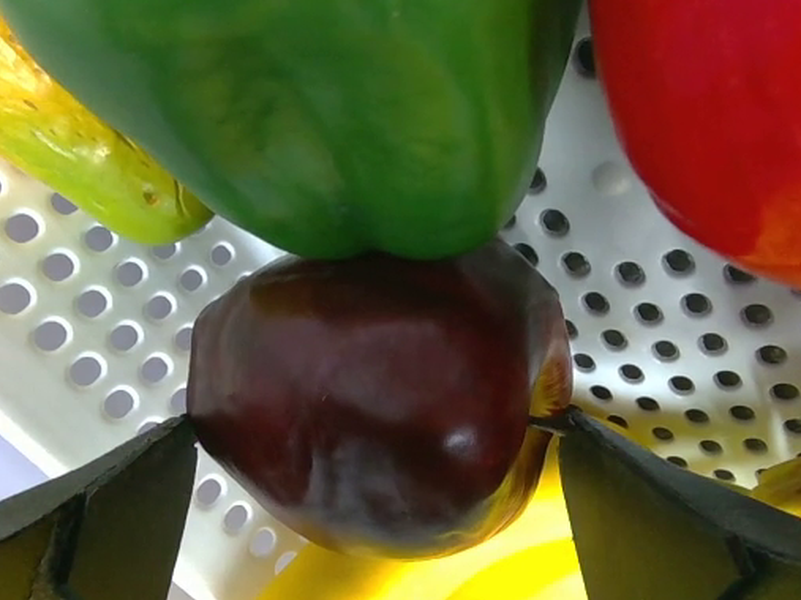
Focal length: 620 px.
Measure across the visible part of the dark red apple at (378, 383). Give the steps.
Real size ≈ 5.5 cm
Endpoints: (369, 256), (392, 555)
Size in pixels = √((392 - 369)² + (555 - 256)²) = 300 px
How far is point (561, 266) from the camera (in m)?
0.146
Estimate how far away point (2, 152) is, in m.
0.117
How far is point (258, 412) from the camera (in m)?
0.115
